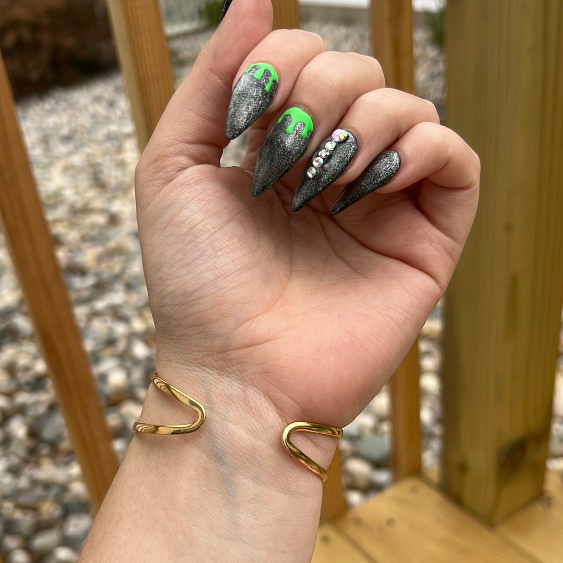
Between the white stone seen at 117,385 and point 411,292, the nearer to the camera turns out to be point 411,292.
Measured from the camera, the small gray pebble seen at 374,448 is 84.5cm away.
Of point 171,404 and point 9,326, the one nearer the lens is point 171,404.
The z-distance from the camera to point 78,218 is 131.9cm.
